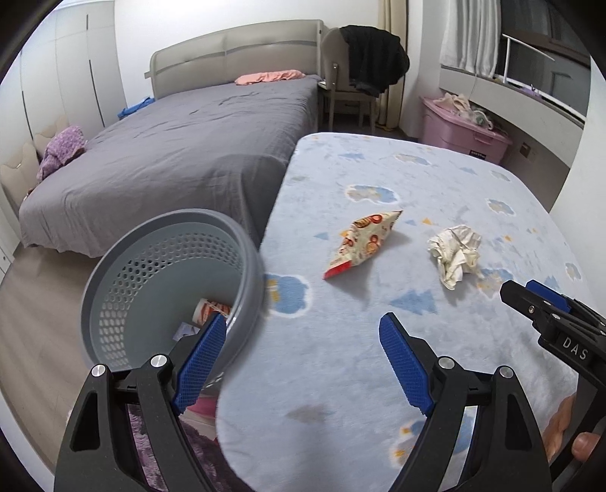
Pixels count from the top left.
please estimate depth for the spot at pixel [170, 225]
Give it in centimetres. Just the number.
31

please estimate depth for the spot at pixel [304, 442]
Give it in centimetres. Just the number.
14

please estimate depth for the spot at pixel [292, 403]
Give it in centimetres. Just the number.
16

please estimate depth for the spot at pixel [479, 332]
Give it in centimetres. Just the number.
19

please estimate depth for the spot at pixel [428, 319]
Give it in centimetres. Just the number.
21

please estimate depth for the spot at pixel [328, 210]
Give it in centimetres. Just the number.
32

